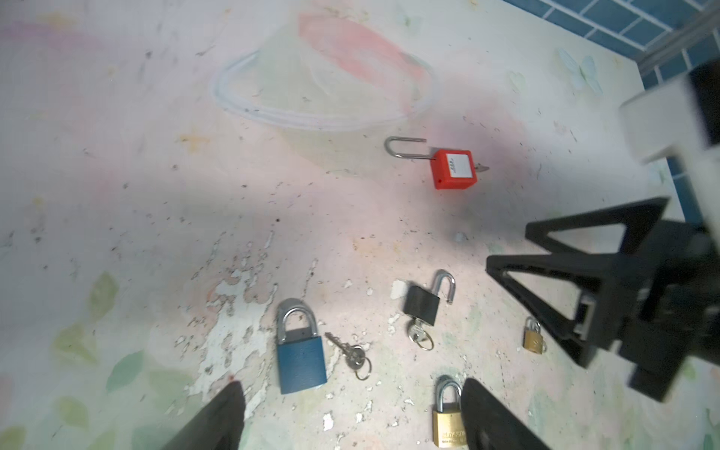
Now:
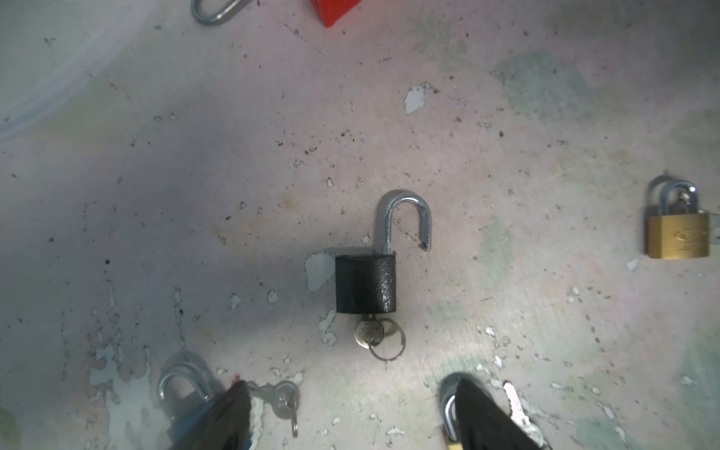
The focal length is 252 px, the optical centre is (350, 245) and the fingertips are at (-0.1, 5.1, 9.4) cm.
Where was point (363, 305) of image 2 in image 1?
[423, 315]
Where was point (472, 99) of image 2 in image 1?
[478, 250]
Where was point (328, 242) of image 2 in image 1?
[407, 277]
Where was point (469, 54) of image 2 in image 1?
[481, 233]
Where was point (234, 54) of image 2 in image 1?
[394, 171]
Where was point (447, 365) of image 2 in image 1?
[443, 369]
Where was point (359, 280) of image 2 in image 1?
[424, 302]
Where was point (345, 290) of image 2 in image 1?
[416, 303]
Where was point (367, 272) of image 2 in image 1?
[429, 300]
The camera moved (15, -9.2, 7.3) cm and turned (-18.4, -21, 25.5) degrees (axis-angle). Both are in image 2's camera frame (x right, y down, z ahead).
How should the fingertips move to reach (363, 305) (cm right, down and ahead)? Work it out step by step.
Match in image 1: (423, 315)
Lens distortion: small
Corrected for the turn = (423, 315) rotated by (18.4, 21, -25.5) degrees = (546, 171)
Disparity in x = 546 - 363 = 183 px
Pixels from centre = 546 - 350 = 196 px
Depth = (focal length · move right - pixels from centre · move ahead) / disparity = (252 · 15 - 196 · 7.3) / 183 = (3780 - 1430.8) / 183 = 2349.2 / 183 = 12.8 cm
Right of the camera ≈ 0.7 cm
Down from the camera ≈ 2.8 cm
From the fingertips = (right, down, depth) - fingertips = (0.7, 2.8, 12.8) - (-0.1, 5.1, 9.4) = (0.8, -2.3, 3.4) cm
If I closed now, would that point be between the fingertips? no
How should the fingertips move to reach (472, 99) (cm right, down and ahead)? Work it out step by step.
Match in image 1: (478, 250)
Lens distortion: small
Corrected for the turn = (478, 250) rotated by (18.4, 21, -25.5) degrees = (611, 45)
Disparity in x = 611 - 472 = 139 px
Pixels from centre = 611 - 350 = 261 px
Depth = (focal length · move right - pixels from centre · move ahead) / disparity = (252 · 15 - 261 · 7.3) / 139 = (3780 - 1905.3) / 139 = 1874.7 / 139 = 13.5 cm
Right of the camera ≈ 6.6 cm
Down from the camera ≈ -7.3 cm
From the fingertips = (right, down, depth) - fingertips = (6.6, -7.3, 13.5) - (-0.1, 5.1, 9.4) = (6.7, -12.4, 4.1) cm
If I closed now, would that point be between the fingertips? no
